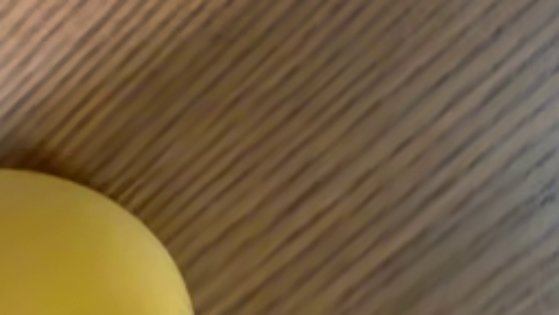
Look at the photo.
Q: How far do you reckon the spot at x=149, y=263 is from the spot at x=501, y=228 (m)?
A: 0.060 m.
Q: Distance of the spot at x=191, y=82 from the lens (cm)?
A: 11.7 cm.
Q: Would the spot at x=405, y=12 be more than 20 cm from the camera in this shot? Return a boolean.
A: False
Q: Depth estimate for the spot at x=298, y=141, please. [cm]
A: 12.0 cm.
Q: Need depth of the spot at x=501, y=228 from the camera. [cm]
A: 12.4 cm.
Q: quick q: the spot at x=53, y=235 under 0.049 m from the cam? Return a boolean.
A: False
